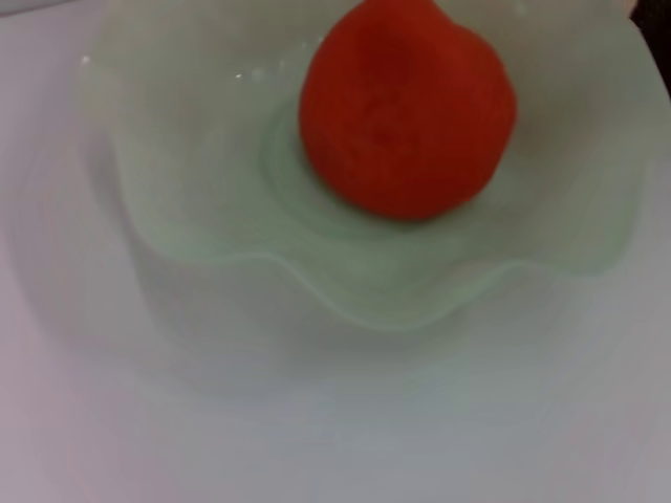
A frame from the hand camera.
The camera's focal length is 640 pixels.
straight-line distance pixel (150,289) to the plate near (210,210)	4.1 centimeters
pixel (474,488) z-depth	21.4 centimeters
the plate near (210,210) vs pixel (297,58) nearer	the plate near (210,210)
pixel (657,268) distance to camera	27.0 centimeters
